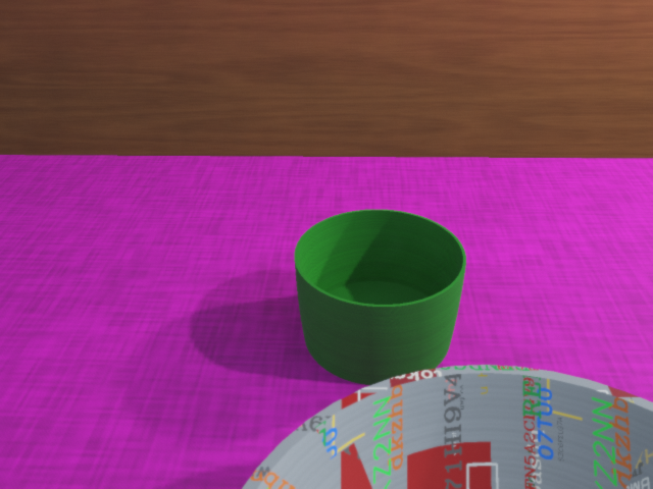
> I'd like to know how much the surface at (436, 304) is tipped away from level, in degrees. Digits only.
90
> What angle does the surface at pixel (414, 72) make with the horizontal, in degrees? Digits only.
90
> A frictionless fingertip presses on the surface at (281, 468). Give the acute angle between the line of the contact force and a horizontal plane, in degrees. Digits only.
36
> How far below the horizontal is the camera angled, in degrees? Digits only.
34
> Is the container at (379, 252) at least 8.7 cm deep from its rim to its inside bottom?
no
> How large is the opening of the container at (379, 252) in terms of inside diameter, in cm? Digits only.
7.3
